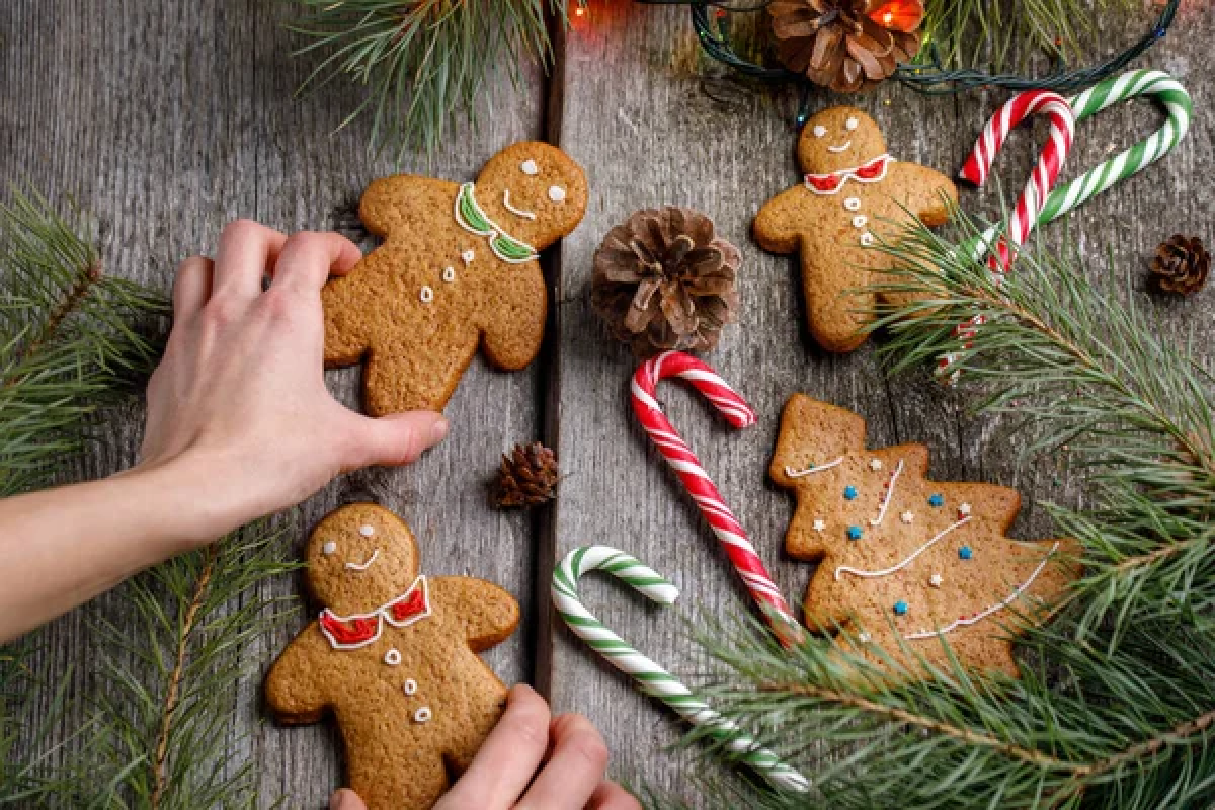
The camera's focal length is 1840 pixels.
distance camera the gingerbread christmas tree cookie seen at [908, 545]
Approximately 76 cm.
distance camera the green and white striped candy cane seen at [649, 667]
Approximately 74 cm.
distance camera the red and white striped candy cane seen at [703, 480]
Approximately 76 cm.
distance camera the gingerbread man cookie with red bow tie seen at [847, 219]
Approximately 77 cm.
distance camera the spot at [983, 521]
Approximately 76 cm.
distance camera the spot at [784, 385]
Approximately 78 cm.
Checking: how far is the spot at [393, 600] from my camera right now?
It's about 74 cm away.
